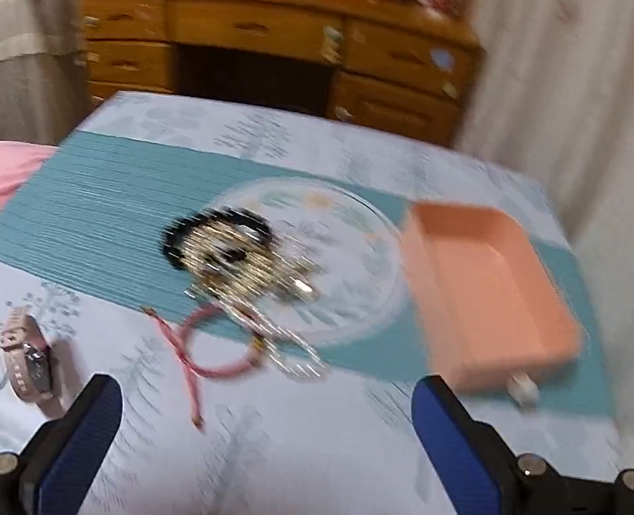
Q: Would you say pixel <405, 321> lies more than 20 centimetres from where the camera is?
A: yep
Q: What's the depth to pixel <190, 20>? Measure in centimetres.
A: 96.6 centimetres
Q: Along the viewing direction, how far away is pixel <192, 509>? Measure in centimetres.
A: 21.0 centimetres
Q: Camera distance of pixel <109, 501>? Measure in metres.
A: 0.200 metres
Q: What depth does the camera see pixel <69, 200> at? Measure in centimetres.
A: 37.4 centimetres
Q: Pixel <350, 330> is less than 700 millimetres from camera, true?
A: yep
